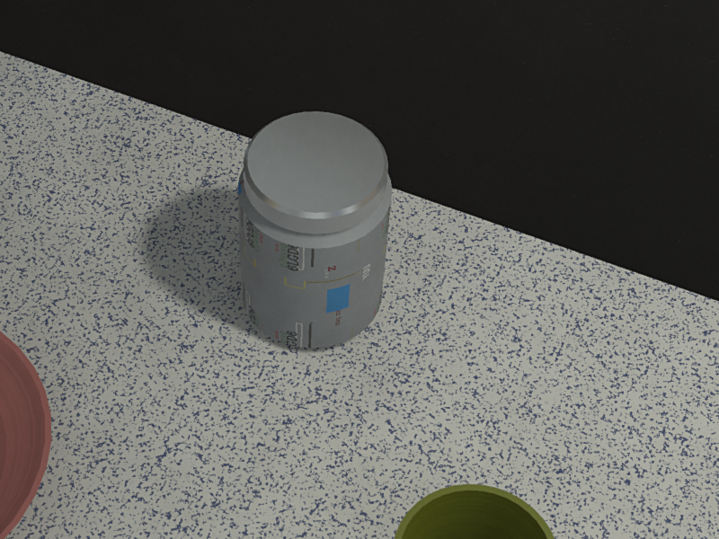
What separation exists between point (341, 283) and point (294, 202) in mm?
56

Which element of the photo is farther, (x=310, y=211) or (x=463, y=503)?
(x=310, y=211)

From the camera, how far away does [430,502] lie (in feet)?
1.934

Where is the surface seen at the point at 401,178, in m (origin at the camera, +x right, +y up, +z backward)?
(0.037, 0.081, -1.262)

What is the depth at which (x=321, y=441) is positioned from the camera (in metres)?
0.706

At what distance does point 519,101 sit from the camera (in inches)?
44.72

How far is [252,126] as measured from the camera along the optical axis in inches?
50.86

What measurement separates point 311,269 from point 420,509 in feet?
0.478

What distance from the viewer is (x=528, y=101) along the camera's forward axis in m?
1.133

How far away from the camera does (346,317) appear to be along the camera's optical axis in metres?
0.720

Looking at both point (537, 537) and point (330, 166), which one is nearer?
point (537, 537)

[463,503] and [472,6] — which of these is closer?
[463,503]

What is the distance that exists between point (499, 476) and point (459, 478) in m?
0.020

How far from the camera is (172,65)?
1.275 meters

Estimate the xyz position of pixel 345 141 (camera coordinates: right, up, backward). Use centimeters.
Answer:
(-0.7, 6.2, -68.5)

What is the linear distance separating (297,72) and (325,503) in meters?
0.602

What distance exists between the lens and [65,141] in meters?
0.822
